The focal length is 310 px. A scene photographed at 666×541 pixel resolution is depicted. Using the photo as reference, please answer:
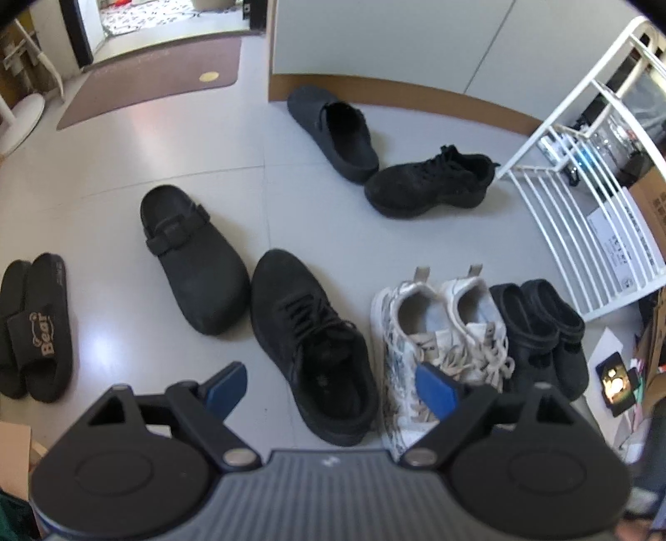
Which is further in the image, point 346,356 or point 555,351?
point 555,351

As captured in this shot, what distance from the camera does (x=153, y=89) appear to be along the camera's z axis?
0.616 metres

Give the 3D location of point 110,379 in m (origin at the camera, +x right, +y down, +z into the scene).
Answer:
(-0.359, 0.135, 0.391)

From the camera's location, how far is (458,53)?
52.2cm

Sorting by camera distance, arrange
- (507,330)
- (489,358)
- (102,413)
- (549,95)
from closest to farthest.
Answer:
(102,413) < (489,358) < (507,330) < (549,95)

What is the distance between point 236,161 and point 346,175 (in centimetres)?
22.3

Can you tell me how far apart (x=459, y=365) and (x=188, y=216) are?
16.97 inches

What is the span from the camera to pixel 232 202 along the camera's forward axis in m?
0.528

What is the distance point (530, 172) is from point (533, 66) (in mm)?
316

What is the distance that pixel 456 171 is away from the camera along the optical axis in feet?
1.628

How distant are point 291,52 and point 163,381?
67.0 centimetres

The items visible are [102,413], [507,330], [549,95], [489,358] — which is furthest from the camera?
[549,95]

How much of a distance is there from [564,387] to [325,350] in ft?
1.447

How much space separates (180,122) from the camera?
582 mm

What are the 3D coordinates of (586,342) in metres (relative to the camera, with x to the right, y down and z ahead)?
(0.601, 0.113, 0.555)

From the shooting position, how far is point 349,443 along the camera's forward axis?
0.398 meters

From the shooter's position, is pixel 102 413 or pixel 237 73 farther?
pixel 237 73

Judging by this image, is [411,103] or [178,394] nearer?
[178,394]

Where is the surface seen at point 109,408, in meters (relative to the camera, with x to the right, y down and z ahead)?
(-0.070, 0.035, 0.073)

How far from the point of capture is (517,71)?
0.551 m

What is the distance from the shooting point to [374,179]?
1.747 feet

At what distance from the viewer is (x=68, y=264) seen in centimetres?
43.5

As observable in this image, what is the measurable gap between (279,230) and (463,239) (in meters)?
0.358
